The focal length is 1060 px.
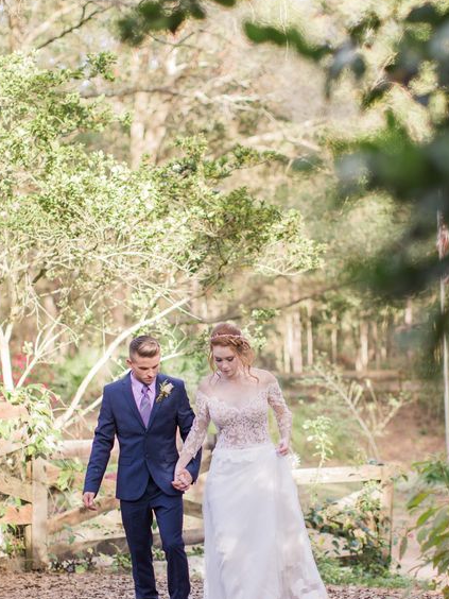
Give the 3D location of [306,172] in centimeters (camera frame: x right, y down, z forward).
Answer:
(13, -20, 166)

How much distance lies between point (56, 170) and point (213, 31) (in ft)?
22.7

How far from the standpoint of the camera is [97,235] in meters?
8.63

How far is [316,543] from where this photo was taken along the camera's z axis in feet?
29.0

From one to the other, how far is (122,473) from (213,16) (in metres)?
4.15

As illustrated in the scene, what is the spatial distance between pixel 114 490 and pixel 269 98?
9.01 metres

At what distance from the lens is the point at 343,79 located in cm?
183

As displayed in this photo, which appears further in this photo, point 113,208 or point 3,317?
point 3,317

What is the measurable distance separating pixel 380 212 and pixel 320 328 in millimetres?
24343

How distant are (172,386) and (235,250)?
3783mm

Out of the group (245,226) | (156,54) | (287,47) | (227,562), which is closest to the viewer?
(287,47)

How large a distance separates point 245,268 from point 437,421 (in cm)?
1359

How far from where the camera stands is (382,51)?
2.10 m

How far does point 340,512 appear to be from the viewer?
8.65 meters

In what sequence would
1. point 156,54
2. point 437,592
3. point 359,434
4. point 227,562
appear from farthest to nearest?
point 359,434, point 156,54, point 437,592, point 227,562

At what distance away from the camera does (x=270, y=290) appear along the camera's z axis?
72.7 feet

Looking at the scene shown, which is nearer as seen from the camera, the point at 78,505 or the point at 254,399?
the point at 254,399

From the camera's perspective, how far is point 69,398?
13.0 meters

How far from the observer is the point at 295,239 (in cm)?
962

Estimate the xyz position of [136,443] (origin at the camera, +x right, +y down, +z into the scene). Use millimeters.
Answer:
(-496, 809, 5928)

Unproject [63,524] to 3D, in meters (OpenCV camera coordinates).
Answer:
(-1.29, 1.80, 8.41)

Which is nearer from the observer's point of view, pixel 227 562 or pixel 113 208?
pixel 227 562

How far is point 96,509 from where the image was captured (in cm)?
845
